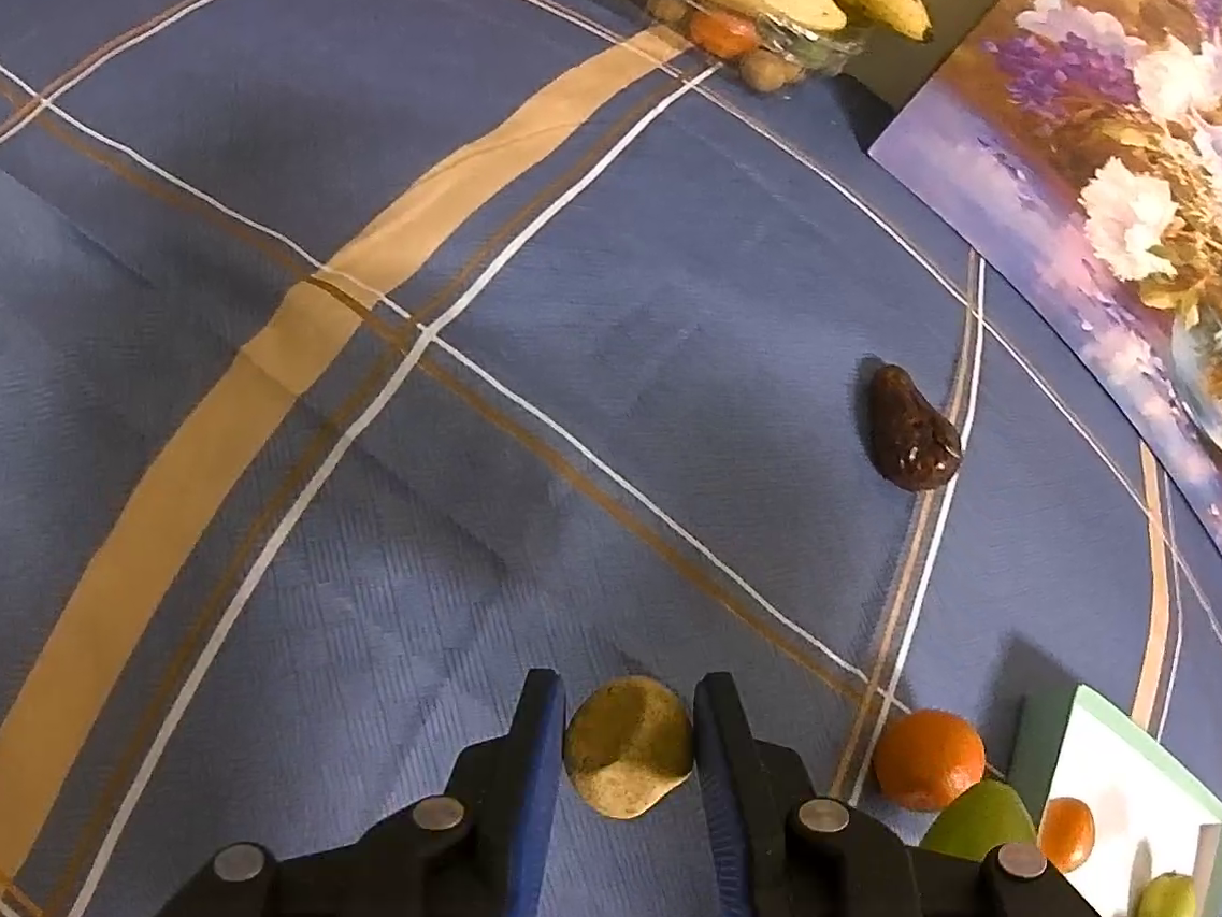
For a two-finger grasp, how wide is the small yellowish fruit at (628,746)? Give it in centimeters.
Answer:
Somewhere near 2.5 cm.
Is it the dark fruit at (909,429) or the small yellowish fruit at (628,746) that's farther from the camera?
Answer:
The dark fruit is the more distant one.
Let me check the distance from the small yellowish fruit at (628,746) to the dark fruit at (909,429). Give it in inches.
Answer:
My estimate is 7.0 in.
